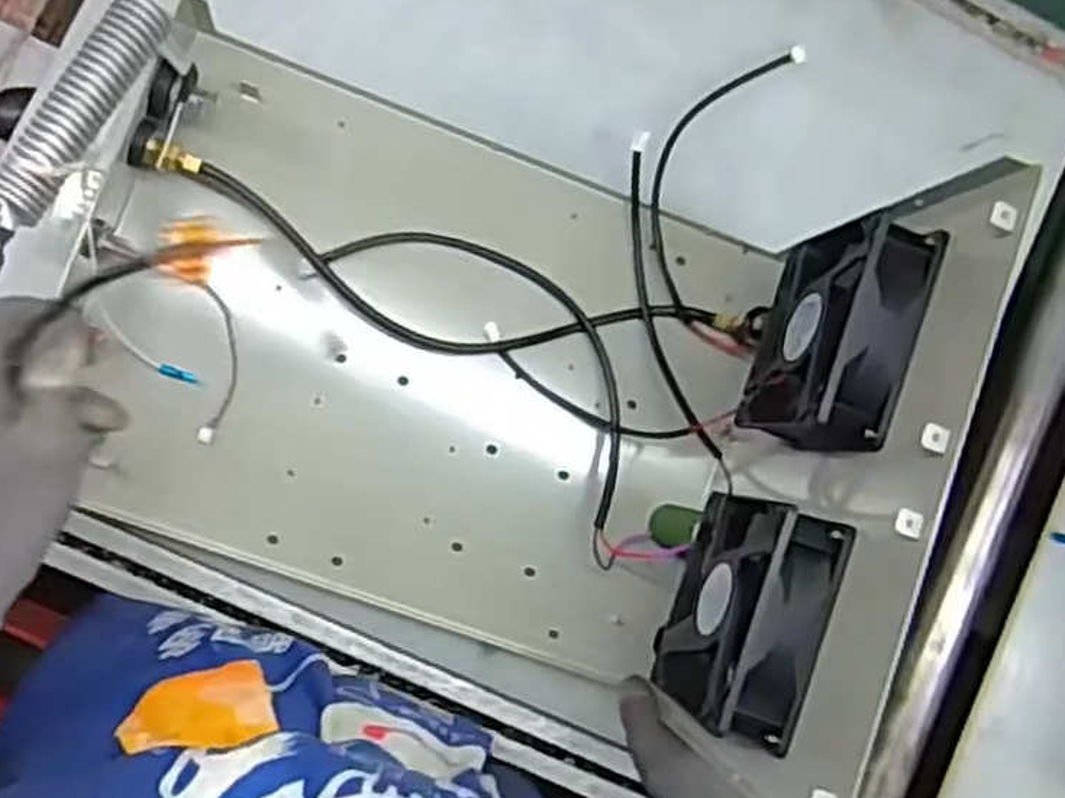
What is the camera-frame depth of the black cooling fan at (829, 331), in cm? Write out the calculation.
Edges: (888, 209), (809, 452)
Real size parallel to the image plane ~ 14.3 cm
Apparent size = sqrt((888 - 809)**2 + (452 - 209)**2) = 256 px
Focal length ~ 1060 px
Distance = focal length * real size / apparent size = 1060 * 14.3 / 256 = 59.2 cm
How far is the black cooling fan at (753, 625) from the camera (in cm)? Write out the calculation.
Edges: (787, 504), (711, 733)
Real size parallel to the image plane ~ 13.2 cm
Apparent size = sqrt((787 - 711)**2 + (733 - 504)**2) = 241 px
Distance = focal length * real size / apparent size = 1060 * 13.2 / 241 = 58.1 cm
